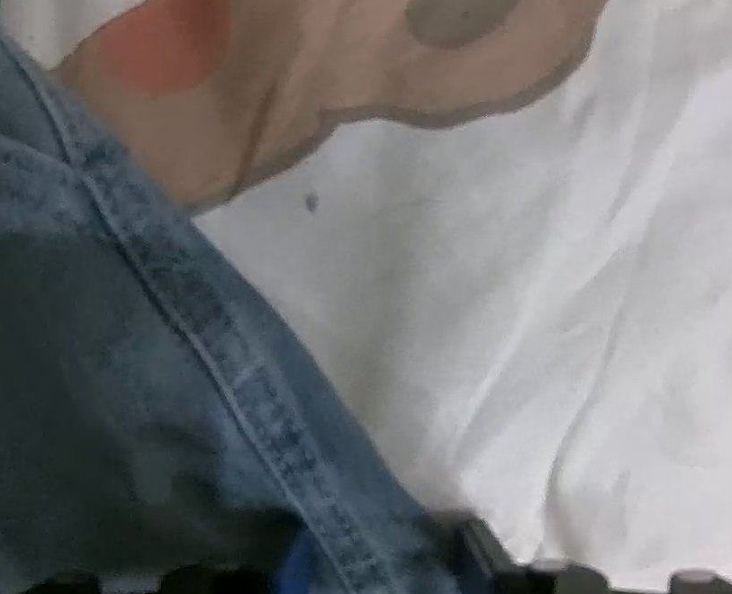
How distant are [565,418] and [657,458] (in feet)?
0.117

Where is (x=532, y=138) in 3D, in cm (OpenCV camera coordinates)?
(4.2, -4.1, 16.3)

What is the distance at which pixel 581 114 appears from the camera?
0.164 metres

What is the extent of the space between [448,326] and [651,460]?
0.074m

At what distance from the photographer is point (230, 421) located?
0.422ft

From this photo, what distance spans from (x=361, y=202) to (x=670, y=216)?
0.085 m

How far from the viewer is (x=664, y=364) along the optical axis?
0.171 meters

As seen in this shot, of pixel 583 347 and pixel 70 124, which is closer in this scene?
pixel 70 124

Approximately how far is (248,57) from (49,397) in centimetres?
9.1

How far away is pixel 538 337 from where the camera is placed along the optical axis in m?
0.163

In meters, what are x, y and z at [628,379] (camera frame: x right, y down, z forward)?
(0.072, 0.021, 0.170)

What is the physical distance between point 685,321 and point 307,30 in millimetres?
128

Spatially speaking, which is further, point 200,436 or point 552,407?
point 552,407

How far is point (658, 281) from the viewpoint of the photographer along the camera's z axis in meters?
0.169

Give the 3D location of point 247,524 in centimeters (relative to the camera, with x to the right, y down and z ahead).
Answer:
(-2.5, 4.7, 13.1)

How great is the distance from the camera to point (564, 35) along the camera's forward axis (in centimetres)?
16.1

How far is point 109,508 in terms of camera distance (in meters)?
0.127

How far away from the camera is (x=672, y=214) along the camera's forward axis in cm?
16.8

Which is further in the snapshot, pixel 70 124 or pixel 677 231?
pixel 677 231

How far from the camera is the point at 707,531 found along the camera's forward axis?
0.182m

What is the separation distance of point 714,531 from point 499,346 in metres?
0.103
